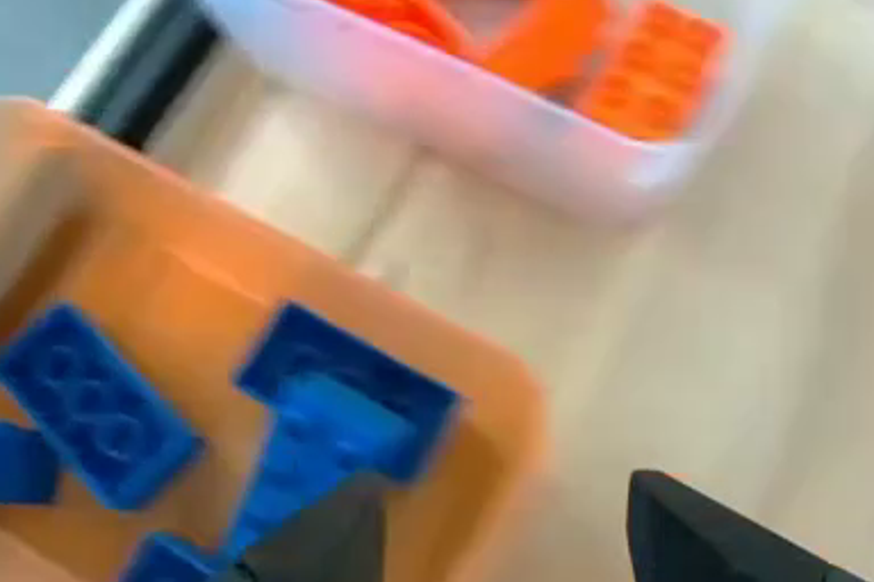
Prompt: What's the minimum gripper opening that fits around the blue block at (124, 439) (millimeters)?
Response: About 32 millimeters.

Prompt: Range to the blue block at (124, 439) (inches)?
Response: About 8.8 inches.

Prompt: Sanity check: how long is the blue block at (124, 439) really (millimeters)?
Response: About 65 millimeters.

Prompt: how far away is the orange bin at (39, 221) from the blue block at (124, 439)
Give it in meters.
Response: About 0.083 meters.

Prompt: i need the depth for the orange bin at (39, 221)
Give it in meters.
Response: About 0.244 meters.

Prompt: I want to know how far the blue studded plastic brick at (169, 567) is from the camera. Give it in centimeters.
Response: About 21.4 centimeters.

